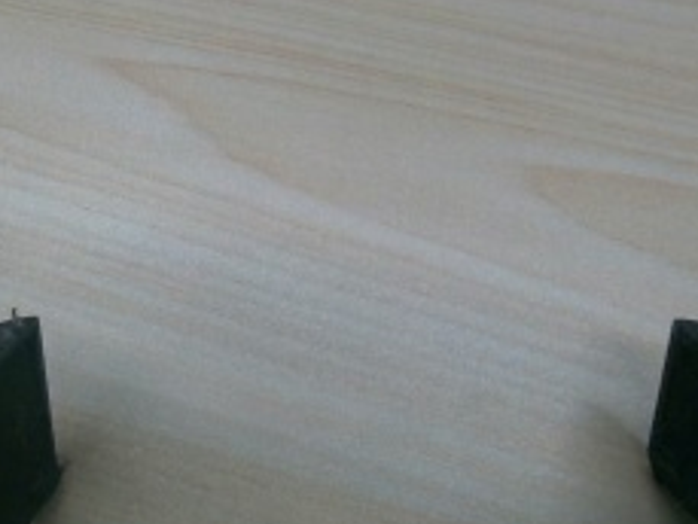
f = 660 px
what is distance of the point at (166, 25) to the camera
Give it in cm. Depth: 14.2 cm.
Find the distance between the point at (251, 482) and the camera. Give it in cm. 9.4 cm or so.
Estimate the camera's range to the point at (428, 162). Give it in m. It's about 0.127 m away.
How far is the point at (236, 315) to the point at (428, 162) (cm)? The distance is about 4.7 cm.
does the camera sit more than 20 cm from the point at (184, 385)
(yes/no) No
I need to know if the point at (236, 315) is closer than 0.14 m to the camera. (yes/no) Yes
